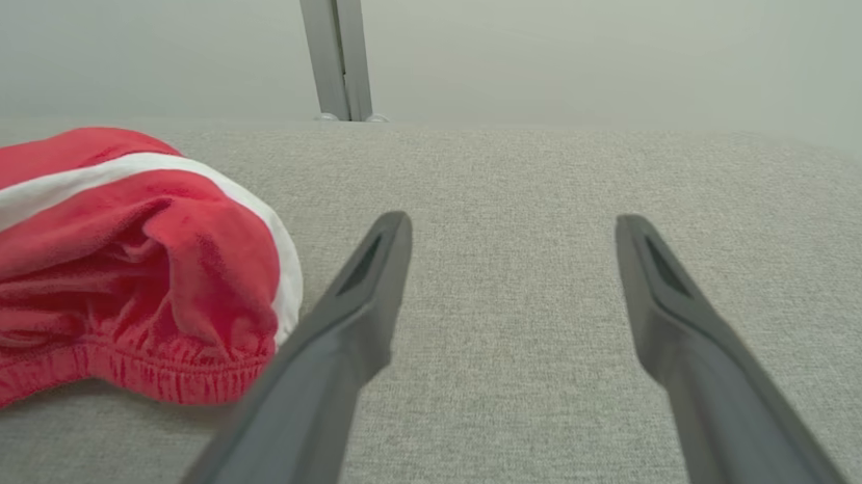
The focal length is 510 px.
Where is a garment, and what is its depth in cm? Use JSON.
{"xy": [62, 259], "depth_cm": 16.7}
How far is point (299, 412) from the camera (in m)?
0.065
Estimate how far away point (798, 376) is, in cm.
22.7
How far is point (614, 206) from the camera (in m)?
0.331
